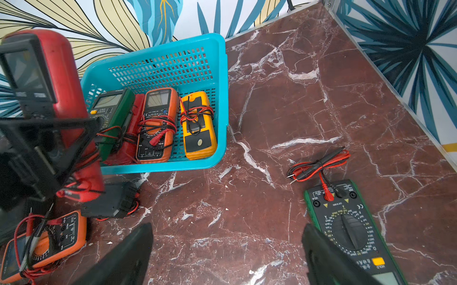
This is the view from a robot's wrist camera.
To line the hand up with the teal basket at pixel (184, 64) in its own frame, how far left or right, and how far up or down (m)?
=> left by 0.099, up by 0.068
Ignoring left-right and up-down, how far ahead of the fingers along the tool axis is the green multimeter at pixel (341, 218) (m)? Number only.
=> 0.107
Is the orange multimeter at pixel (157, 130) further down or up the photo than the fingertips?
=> up
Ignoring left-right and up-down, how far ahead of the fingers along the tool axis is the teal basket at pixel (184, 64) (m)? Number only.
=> 0.355
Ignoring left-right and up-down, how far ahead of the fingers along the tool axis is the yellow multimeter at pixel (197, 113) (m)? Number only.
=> 0.270
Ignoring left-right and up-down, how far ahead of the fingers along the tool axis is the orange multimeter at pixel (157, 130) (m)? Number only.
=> 0.262
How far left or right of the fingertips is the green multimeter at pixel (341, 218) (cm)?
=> right by 17.7
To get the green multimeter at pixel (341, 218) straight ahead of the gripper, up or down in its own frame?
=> down
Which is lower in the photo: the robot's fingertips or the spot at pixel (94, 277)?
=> the spot at pixel (94, 277)
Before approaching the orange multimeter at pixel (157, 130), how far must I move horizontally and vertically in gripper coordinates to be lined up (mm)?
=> left by 149, down by 51
